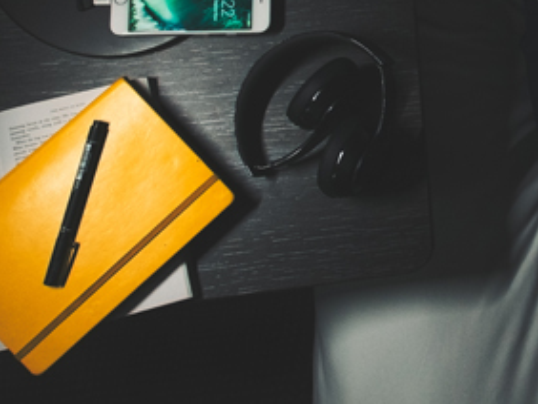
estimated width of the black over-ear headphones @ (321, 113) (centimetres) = 13.7
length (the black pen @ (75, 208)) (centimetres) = 14.2
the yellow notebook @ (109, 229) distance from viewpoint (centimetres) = 63.1
